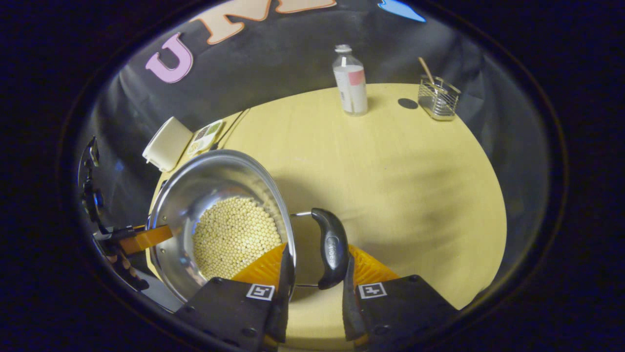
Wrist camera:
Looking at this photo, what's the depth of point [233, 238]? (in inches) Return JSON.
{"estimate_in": 7.5}
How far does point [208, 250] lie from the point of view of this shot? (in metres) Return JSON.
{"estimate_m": 0.184}
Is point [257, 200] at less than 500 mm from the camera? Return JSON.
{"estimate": true}
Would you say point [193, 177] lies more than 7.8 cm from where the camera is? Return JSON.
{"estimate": true}
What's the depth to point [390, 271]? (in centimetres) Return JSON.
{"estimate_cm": 7.9}
